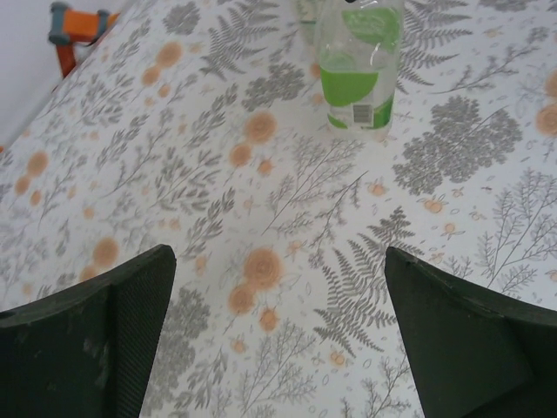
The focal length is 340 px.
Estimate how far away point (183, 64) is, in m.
0.482
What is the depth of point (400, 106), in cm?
38.0
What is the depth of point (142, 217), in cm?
44.7
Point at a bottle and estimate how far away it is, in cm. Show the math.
Location: (359, 32)
Edge pixels: (318, 63), (396, 70)
Size in the image = sqrt((396 - 318)^2 + (70 - 63)^2) = 78 px
Physical size ≈ 5.4 cm
Depth = focal length * physical size / size in the image = 340 * 5.4 / 78 = 23.5 cm
